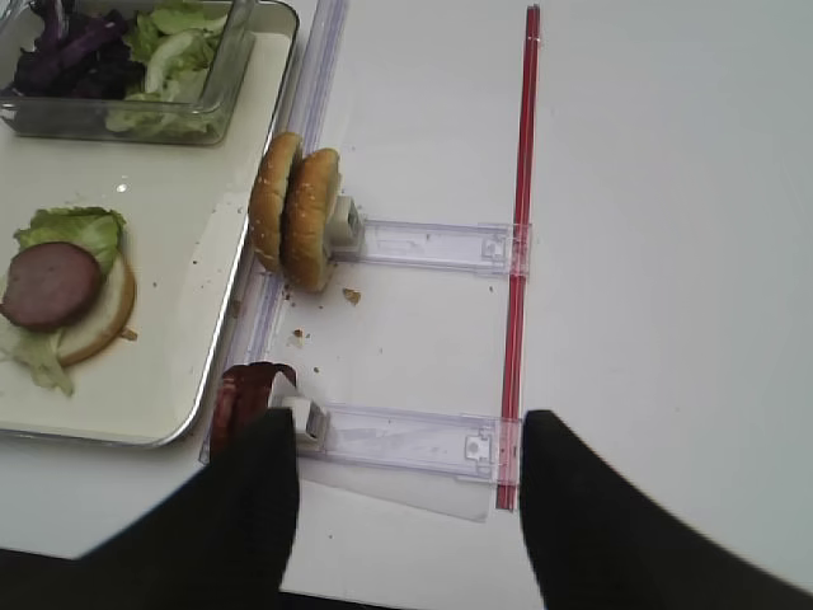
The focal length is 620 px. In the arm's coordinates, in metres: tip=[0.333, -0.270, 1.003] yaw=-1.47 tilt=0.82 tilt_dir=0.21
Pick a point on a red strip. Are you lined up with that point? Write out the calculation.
Red strip: at (506, 492)
Where the gripper would land if it went straight down: (454, 537)
Gap right in the picture ≈ 0.031 m
Gap up in the picture ≈ 0.024 m
Picture right, in the arm's axes = (cos(yaw), sin(yaw)) = (cos(-1.47), sin(-1.47)) = (0.101, -0.995)
Picture up, in the arm's axes = (-sin(yaw), cos(yaw)) = (0.995, 0.101)
Move = gap right × picture right + gap up × picture up = 0.031 × (0.101, -0.995) + 0.024 × (0.995, 0.101) = (0.027, -0.028) m
Goal = tip + move = (0.333, -0.270) + (0.027, -0.028) = (0.360, -0.298) m
Length of the move = √(0.027² + (-0.028)²) = 0.039 m
Lined up (within 0.02 m)? 0.039 ≥ 0.02, so no
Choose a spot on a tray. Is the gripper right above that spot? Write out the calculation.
Tray: at (182, 196)
Where the gripper would land if it went straight down: (454, 537)
Gap right in the picture ≈ -0.195 m
Gap up in the picture ≈ 0.233 m
Picture right, in the arm's axes = (cos(yaw), sin(yaw)) = (cos(-1.47), sin(-1.47)) = (0.101, -0.995)
Picture up, in the arm's axes = (-sin(yaw), cos(yaw)) = (0.995, 0.101)
Move = gap right × picture right + gap up × picture up = -0.195 × (0.101, -0.995) + 0.233 × (0.995, 0.101) = (0.212, 0.218) m
Goal = tip + move = (0.333, -0.270) + (0.212, 0.218) = (0.545, -0.052) m
Length of the move = √(0.212² + 0.218²) = 0.304 m
Lined up (within 0.02 m)? 0.304 ≥ 0.02, so no
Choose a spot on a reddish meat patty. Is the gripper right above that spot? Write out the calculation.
Reddish meat patty: at (55, 278)
Where the gripper would land if it went straight down: (454, 537)
Gap right in the picture ≈ -0.248 m
Gap up in the picture ≈ 0.151 m
Picture right, in the arm's axes = (cos(yaw), sin(yaw)) = (cos(-1.47), sin(-1.47)) = (0.101, -0.995)
Picture up, in the arm's axes = (-sin(yaw), cos(yaw)) = (0.995, 0.101)
Move = gap right × picture right + gap up × picture up = -0.248 × (0.101, -0.995) + 0.151 × (0.995, 0.101) = (0.125, 0.262) m
Goal = tip + move = (0.333, -0.270) + (0.125, 0.262) = (0.458, -0.008) m
Length of the move = √(0.125² + 0.262²) = 0.290 m
Lined up (within 0.02 m)? 0.290 ≥ 0.02, so no
